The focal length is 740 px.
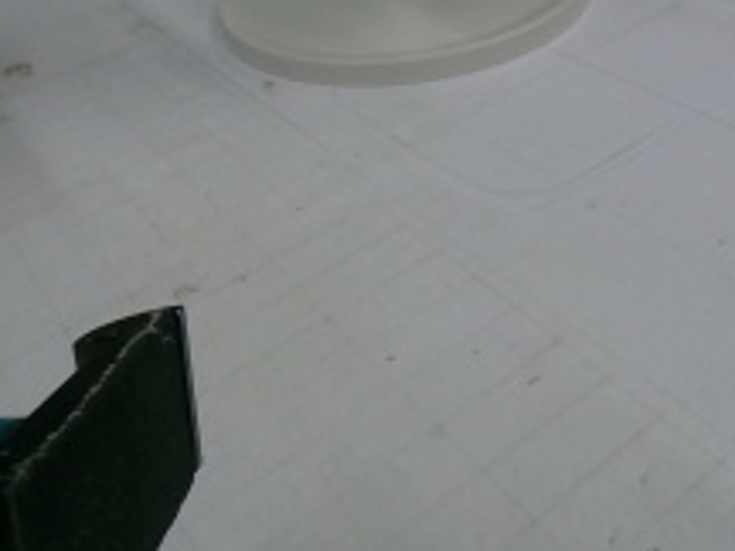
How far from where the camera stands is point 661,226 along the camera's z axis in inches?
9.73

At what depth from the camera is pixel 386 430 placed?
196 millimetres

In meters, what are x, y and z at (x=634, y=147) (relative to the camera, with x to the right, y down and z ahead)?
(0.103, -0.049, 0.282)

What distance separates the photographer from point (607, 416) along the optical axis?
0.636 feet

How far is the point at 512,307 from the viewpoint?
22.5 centimetres

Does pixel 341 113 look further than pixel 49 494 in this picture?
Yes

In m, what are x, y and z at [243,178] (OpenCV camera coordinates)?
(-0.050, -0.039, 0.307)

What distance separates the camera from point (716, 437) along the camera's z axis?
0.603 feet

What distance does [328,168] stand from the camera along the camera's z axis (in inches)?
11.90

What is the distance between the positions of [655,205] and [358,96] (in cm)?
14.9

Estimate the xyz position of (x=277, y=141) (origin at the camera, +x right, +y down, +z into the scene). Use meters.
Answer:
(-0.038, -0.058, 0.326)

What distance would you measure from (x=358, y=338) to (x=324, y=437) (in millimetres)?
37

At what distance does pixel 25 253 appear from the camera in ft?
0.95

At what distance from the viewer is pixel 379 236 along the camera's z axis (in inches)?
10.32

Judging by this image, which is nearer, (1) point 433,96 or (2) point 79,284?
(2) point 79,284

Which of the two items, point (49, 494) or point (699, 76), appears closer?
point (49, 494)

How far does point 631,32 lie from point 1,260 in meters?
0.29

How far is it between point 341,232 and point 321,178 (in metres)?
0.04

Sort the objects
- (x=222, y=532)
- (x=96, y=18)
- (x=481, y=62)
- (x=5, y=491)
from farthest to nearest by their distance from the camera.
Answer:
(x=96, y=18), (x=481, y=62), (x=222, y=532), (x=5, y=491)

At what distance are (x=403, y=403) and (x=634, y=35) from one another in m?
0.24

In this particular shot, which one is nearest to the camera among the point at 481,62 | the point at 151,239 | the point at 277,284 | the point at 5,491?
the point at 5,491

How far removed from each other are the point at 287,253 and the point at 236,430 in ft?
0.26

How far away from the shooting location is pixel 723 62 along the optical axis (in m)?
0.32
